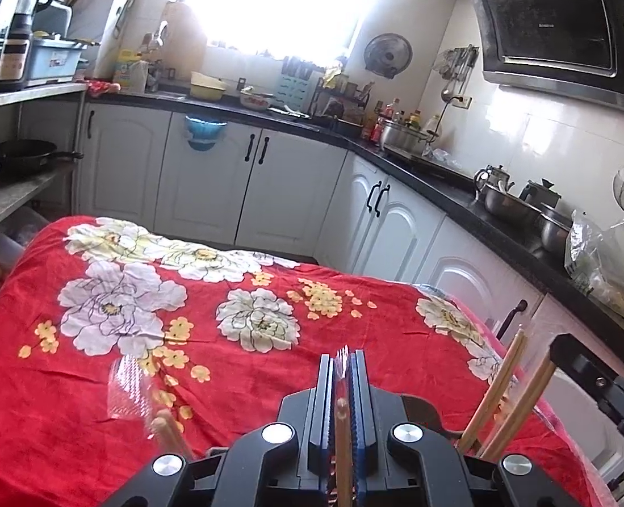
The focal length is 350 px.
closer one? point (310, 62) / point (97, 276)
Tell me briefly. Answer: Point (97, 276) is nearer the lens.
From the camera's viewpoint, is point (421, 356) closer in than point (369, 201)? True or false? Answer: true
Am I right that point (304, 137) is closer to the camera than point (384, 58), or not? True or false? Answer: true
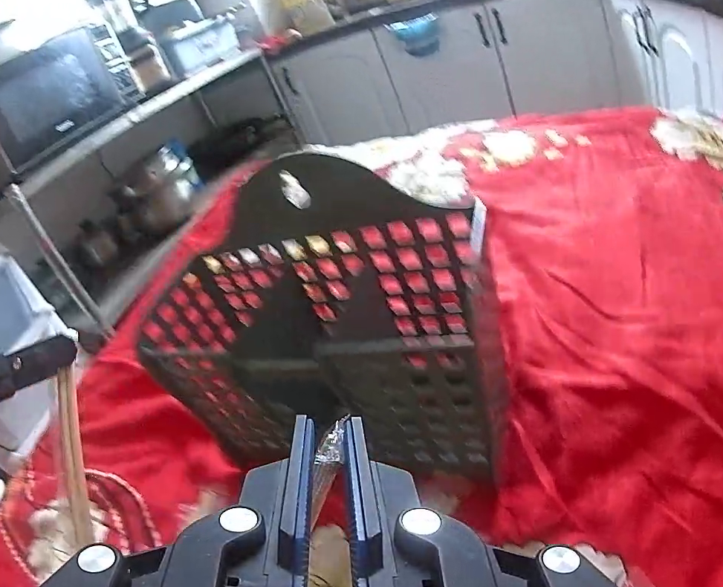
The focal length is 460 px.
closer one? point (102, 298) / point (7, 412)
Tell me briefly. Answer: Point (7, 412) is nearer the lens.
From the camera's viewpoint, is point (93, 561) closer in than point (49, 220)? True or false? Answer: true
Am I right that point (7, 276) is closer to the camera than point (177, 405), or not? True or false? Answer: false
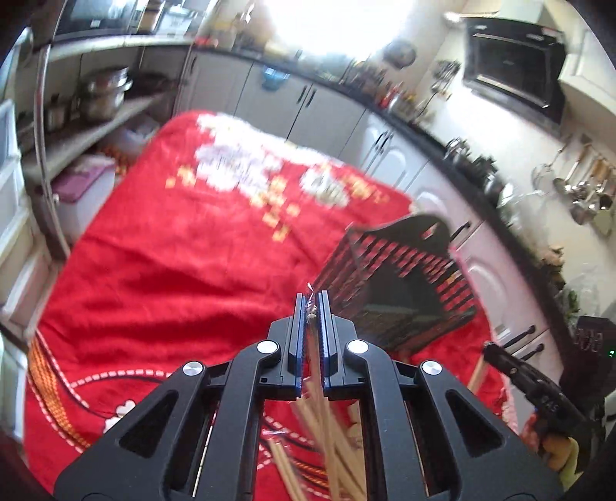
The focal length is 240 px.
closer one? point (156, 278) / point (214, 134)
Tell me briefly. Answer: Point (156, 278) is nearer the lens.
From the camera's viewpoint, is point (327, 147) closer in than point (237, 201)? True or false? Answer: false
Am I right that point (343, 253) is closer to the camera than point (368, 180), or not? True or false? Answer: true
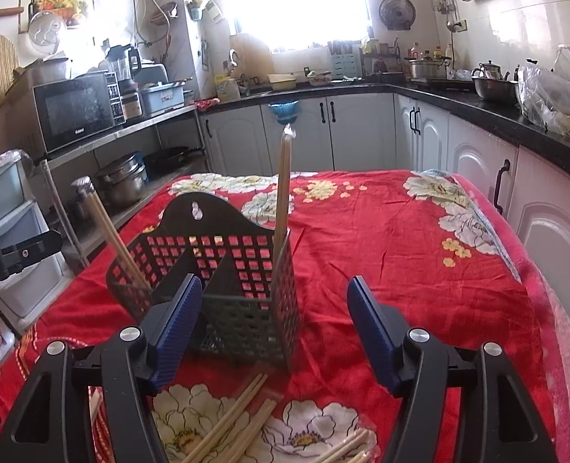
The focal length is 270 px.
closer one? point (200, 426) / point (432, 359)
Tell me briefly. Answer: Point (432, 359) is nearer the lens.
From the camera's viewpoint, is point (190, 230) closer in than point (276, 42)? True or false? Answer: true
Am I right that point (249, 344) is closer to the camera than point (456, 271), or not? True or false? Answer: true
